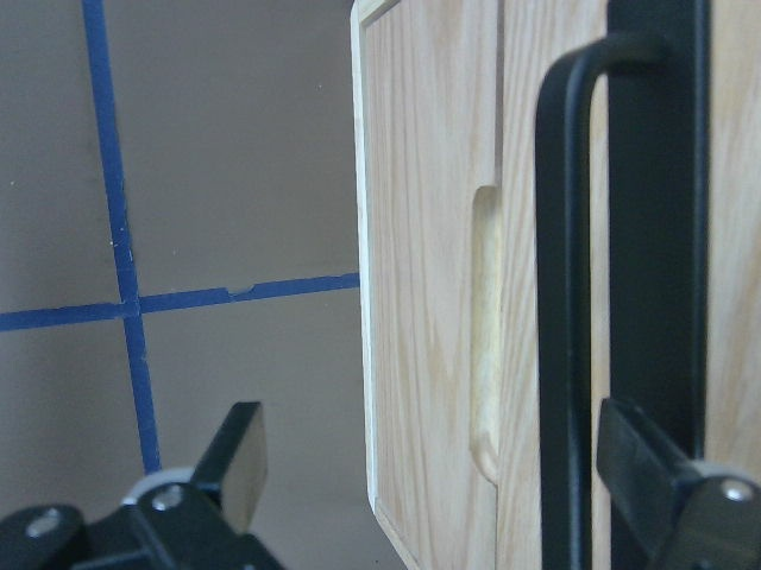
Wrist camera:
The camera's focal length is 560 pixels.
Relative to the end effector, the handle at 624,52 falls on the right.
